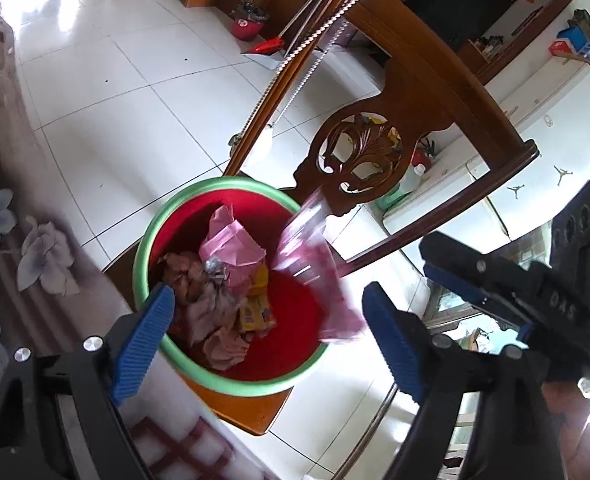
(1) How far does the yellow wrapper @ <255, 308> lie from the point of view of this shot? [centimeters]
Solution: approximately 43.4 cm
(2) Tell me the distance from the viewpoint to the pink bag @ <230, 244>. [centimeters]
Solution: approximately 33.5 cm
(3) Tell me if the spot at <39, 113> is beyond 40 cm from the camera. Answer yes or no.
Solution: yes
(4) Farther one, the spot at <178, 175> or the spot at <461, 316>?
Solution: the spot at <461, 316>
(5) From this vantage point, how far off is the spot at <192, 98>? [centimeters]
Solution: approximately 120.3 cm
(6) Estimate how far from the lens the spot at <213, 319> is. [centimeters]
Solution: approximately 35.4 cm
